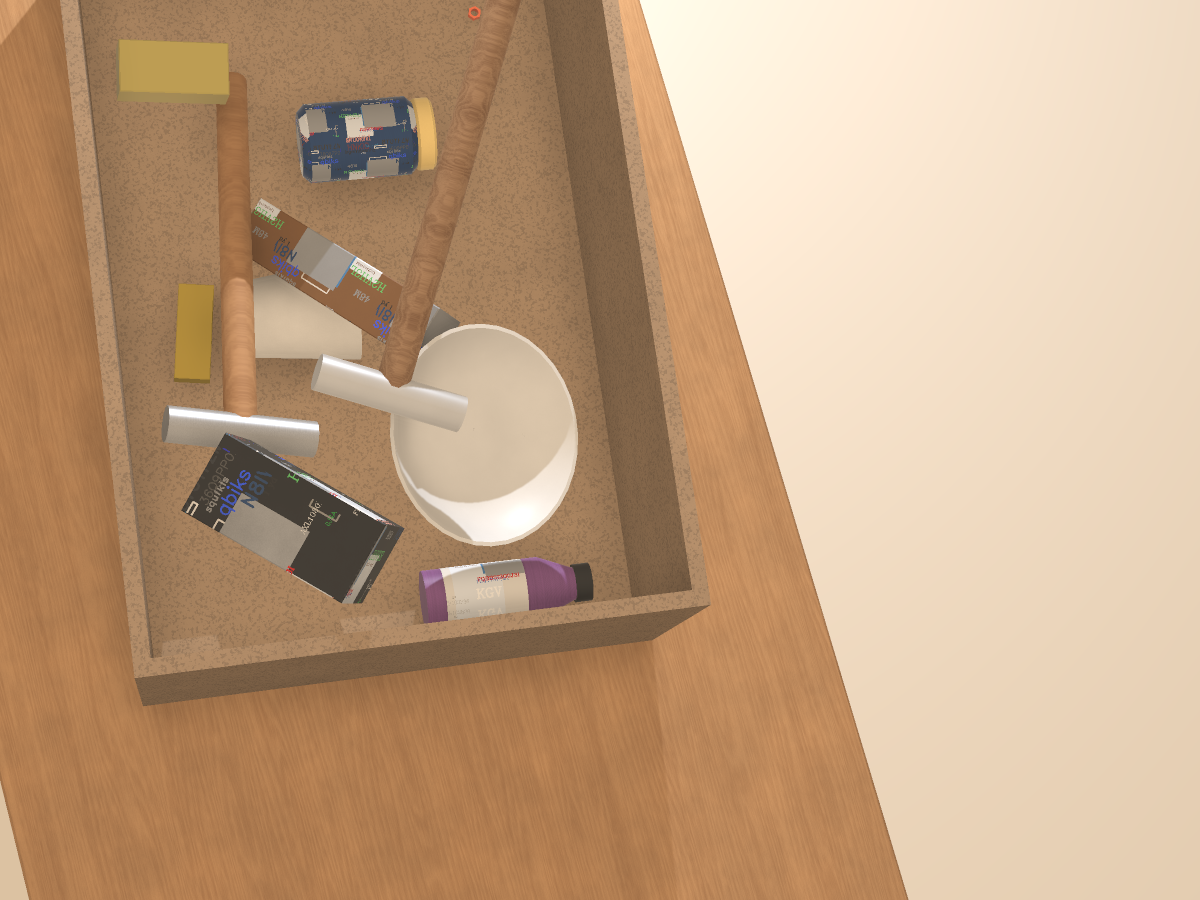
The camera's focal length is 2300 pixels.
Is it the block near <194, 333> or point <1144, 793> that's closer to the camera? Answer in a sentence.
Of the block near <194, 333> and point <1144, 793>, the lower depth value goes to the block near <194, 333>.
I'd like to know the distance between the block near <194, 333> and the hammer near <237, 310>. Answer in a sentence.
The real-world distance between the block near <194, 333> and the hammer near <237, 310> is approximately 0.10 metres.
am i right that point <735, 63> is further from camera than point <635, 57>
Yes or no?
Yes.
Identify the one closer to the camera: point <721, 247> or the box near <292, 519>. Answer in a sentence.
Weighing point <721, 247> against the box near <292, 519> for camera distance, the nearer is the box near <292, 519>.
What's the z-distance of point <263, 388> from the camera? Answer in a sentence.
In camera coordinates, point <263, 388> has a depth of 1.81 metres.
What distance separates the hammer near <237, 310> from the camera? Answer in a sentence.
Along the camera's viewing axis, the hammer near <237, 310> is 1.71 metres out.
